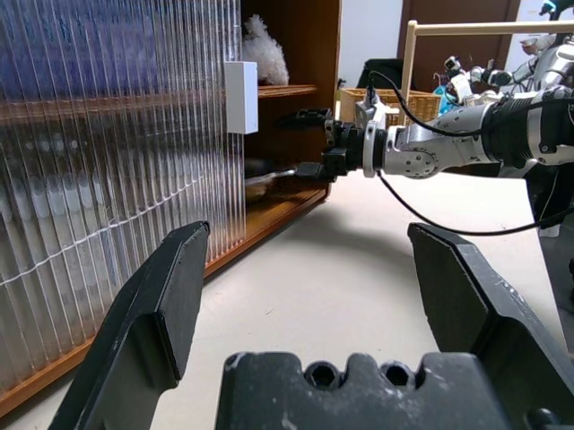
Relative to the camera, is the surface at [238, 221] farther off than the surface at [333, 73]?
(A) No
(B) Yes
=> A
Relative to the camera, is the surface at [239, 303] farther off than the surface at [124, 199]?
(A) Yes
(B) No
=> A
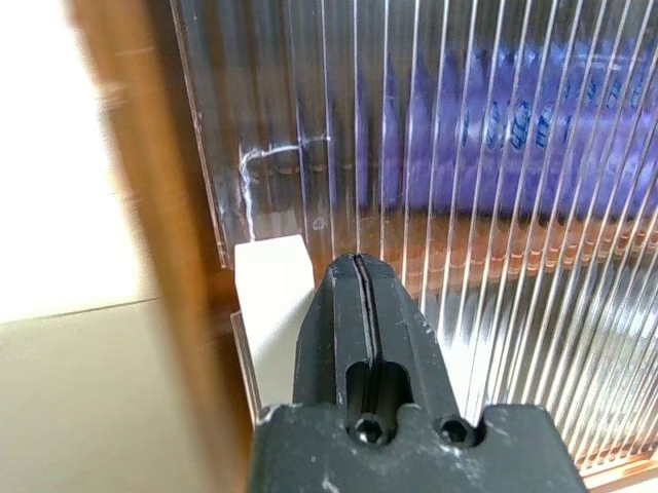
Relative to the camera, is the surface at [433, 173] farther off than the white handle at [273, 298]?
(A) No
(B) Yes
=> B
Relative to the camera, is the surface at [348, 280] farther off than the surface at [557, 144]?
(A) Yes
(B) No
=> B
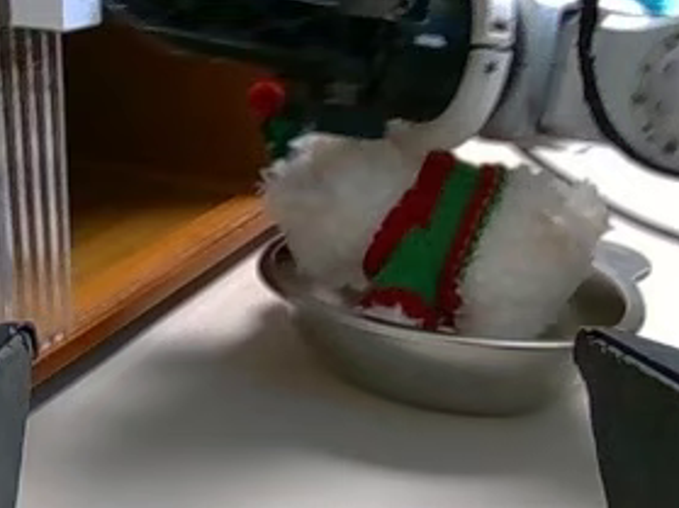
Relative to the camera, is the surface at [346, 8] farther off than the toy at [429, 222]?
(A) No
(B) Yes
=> A
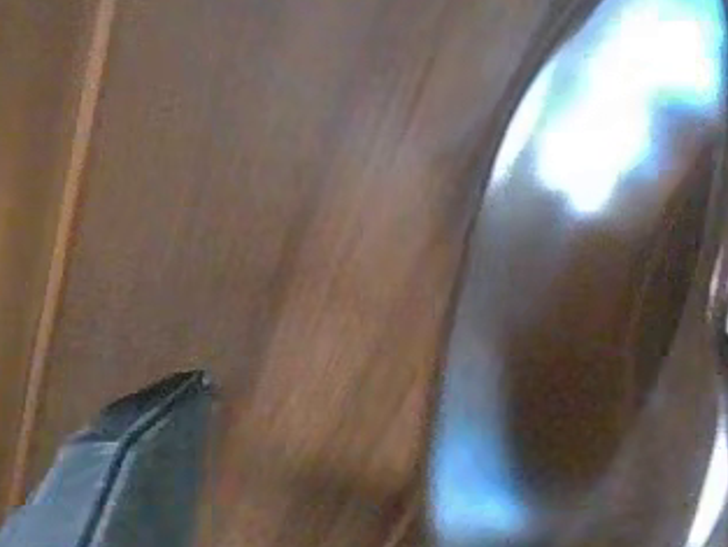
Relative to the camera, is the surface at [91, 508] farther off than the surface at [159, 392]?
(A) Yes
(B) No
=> B
